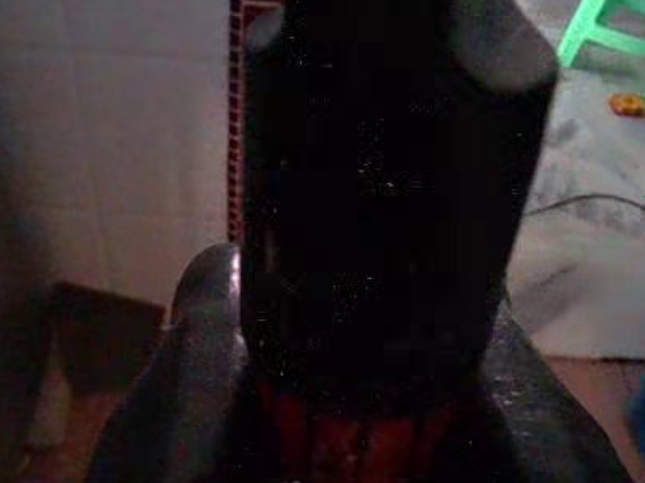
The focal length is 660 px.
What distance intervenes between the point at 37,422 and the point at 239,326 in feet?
2.908

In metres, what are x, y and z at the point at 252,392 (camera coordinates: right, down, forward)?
(-0.007, 0.015, 0.064)

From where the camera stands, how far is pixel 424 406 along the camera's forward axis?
6.2 centimetres

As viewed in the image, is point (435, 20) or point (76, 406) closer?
point (435, 20)

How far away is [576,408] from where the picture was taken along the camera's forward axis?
0.067m

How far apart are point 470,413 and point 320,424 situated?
0.015m

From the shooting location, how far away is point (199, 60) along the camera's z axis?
0.710m

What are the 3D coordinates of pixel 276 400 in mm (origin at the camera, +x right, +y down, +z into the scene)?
(-4, 15, 62)

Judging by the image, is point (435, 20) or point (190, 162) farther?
point (190, 162)

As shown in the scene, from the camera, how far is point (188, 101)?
2.458 feet

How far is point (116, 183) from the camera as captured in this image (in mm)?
835

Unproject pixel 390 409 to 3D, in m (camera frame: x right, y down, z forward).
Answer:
(0.006, 0.016, 0.061)

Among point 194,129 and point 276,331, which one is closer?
point 276,331

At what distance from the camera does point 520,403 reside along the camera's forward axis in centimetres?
6.4

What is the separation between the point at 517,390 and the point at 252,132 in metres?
0.036

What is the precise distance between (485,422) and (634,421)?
1065 mm

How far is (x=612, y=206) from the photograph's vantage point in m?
1.410

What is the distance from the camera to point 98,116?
0.766 meters

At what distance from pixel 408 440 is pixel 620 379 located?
1130 millimetres

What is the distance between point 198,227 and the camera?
876mm

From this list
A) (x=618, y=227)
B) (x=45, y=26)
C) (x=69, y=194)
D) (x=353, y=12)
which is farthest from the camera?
(x=618, y=227)

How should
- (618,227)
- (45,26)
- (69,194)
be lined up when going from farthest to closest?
1. (618,227)
2. (69,194)
3. (45,26)
